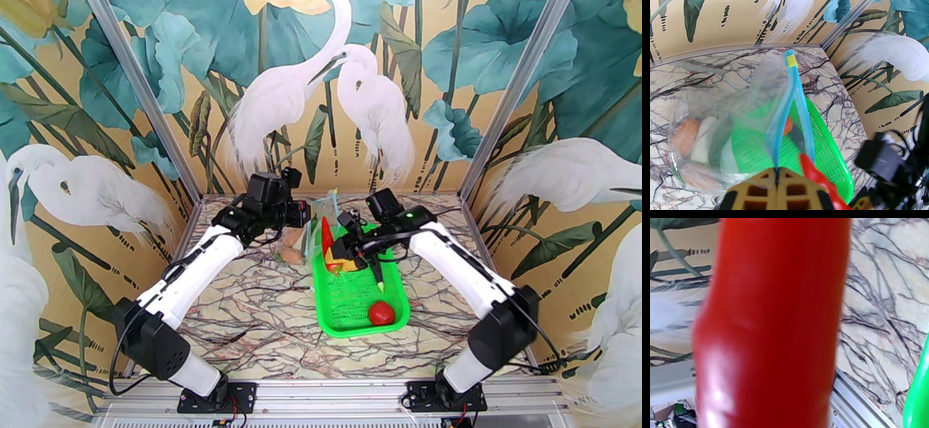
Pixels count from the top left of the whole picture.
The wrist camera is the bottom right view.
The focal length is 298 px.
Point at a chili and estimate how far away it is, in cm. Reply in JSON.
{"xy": [776, 294], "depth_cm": 5.9}
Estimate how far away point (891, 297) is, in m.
0.346
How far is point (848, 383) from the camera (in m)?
0.441
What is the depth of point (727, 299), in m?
0.062
